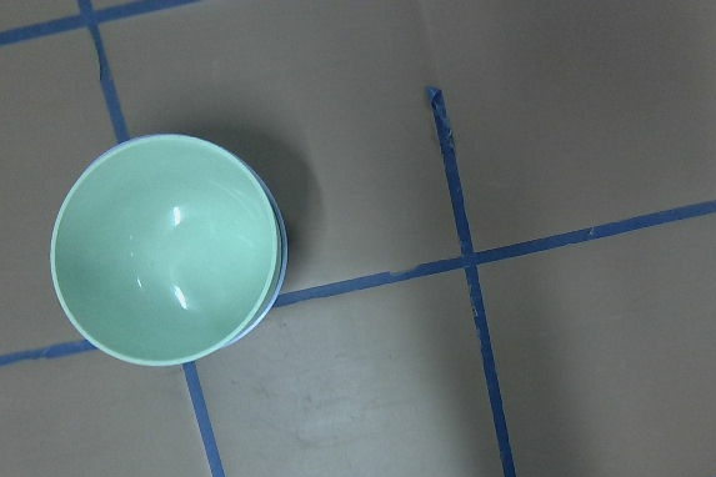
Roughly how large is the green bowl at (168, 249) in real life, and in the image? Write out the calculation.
Actual size ≈ 15.3 cm
Opposite edges: (59, 301), (270, 196)
Size in pixels = sqrt((270 - 59)^2 + (301 - 196)^2) = 236 px
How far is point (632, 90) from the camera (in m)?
0.45
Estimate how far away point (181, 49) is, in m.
0.43
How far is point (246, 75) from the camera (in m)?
0.44
